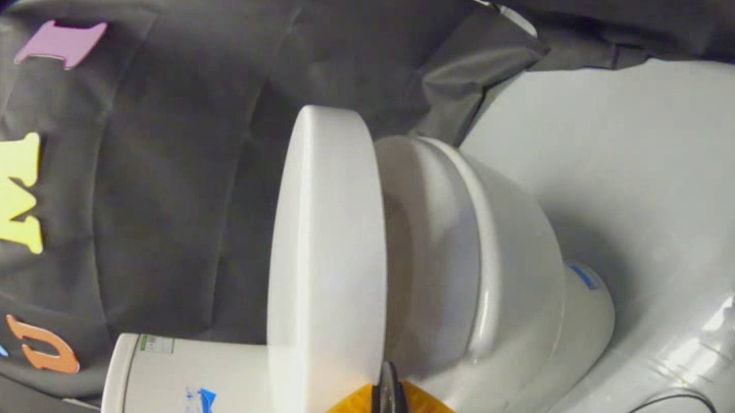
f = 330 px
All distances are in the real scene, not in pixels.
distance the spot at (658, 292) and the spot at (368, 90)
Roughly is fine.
35 inches

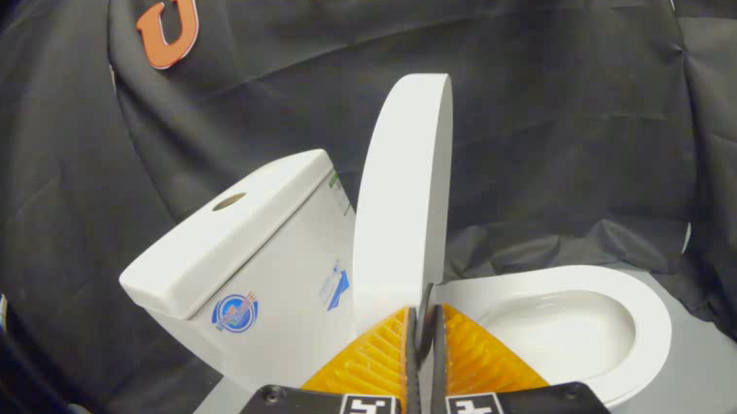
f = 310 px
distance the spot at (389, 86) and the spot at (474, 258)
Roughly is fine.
31 inches

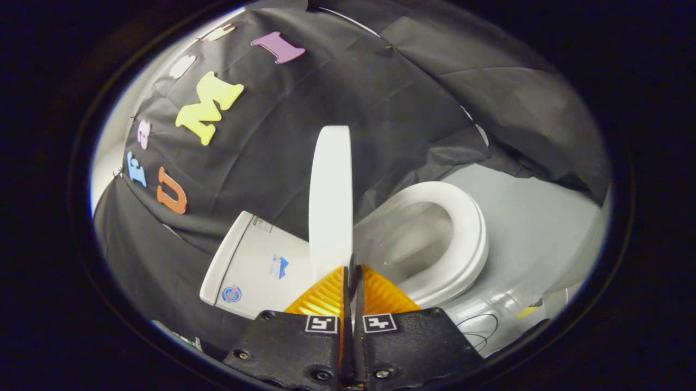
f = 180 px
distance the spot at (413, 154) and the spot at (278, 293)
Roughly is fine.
41 inches

